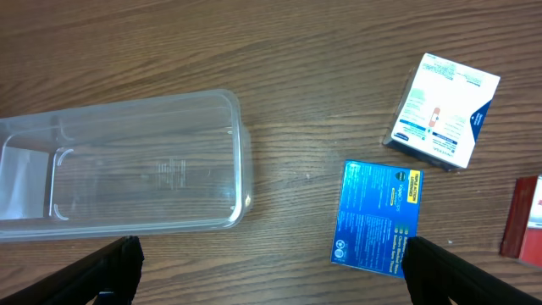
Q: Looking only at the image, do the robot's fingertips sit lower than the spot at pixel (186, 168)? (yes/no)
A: yes
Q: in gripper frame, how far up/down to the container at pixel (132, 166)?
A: down: 105mm
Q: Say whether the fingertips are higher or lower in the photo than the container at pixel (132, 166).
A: lower
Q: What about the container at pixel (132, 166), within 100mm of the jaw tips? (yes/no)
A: no
